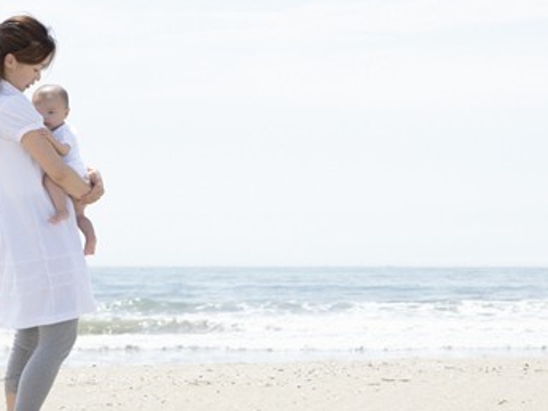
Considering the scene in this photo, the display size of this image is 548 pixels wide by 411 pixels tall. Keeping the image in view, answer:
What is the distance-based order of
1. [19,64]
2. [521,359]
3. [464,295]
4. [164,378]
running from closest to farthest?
[19,64] < [164,378] < [521,359] < [464,295]

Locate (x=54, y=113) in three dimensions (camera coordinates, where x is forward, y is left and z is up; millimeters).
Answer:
(5114, 913, 382)

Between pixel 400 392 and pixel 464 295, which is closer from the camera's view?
pixel 400 392

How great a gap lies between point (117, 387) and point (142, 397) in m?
0.76

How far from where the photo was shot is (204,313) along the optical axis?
26.3m

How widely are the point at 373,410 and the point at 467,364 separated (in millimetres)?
3906

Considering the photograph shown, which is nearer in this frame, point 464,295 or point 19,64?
point 19,64

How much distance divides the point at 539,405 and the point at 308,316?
1688cm

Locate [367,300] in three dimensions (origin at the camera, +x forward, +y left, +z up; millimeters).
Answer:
(34048, -2591, -2635)

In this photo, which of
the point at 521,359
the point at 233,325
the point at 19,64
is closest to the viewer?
the point at 19,64

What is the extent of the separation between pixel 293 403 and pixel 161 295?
2753cm

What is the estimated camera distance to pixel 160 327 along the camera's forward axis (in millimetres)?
18438

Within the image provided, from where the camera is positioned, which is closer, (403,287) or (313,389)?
(313,389)

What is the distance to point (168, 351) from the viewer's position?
1384 centimetres

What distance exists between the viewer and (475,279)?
4692cm

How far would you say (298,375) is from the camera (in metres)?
9.88

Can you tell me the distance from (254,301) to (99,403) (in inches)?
934

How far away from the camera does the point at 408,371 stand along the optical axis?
10.2 meters

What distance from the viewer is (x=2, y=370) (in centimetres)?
1130

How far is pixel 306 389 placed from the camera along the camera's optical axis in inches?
340

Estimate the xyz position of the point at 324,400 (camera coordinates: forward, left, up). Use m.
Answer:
(7.89, -0.32, -1.25)

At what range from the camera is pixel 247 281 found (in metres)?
46.1

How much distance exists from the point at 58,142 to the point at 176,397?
11.9ft
